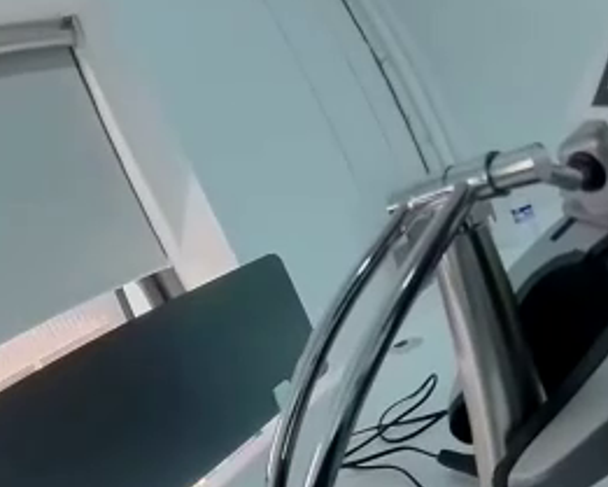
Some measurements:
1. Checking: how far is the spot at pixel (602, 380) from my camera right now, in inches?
Maybe 3 in.
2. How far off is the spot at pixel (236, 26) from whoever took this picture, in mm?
Close to 921 mm.
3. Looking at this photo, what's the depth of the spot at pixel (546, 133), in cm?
I'd estimate 131 cm.
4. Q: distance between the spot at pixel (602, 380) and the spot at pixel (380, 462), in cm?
The distance is about 31 cm.
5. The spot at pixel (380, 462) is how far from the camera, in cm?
32 cm, roughly.
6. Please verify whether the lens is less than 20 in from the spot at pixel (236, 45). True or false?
False
